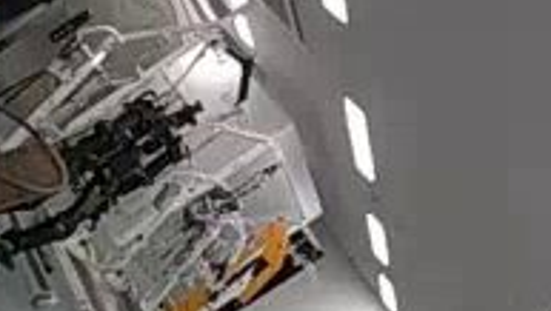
<question>How far apart are point (x=329, y=292) and point (x=312, y=29) in real space, point to point?
Options: 4.71 metres | 8.42 metres</question>
<answer>4.71 metres</answer>
<question>How far apart are point (x=475, y=144) and point (x=109, y=189) in real space, point to point?
Options: 2.35 metres | 4.70 metres</question>
<answer>2.35 metres</answer>
<question>How far apart are point (x=492, y=172) and point (x=144, y=246) in real space, point to point?
Options: 1.94 metres | 2.83 metres | 4.15 metres</question>
<answer>2.83 metres</answer>
